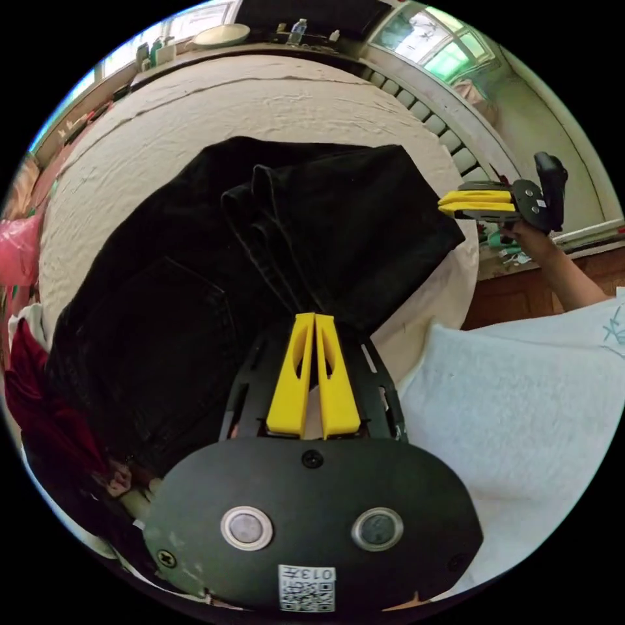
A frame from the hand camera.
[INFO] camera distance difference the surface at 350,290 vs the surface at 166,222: 10.4 centimeters
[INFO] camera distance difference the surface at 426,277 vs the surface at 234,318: 8.8 centimeters
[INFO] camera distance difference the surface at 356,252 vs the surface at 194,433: 8.3 centimeters
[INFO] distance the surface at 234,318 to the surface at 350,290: 16.1 centimeters
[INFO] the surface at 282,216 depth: 21.4 centimeters
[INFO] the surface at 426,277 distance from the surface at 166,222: 39.8 centimeters
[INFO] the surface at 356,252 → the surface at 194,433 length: 32.7 centimeters
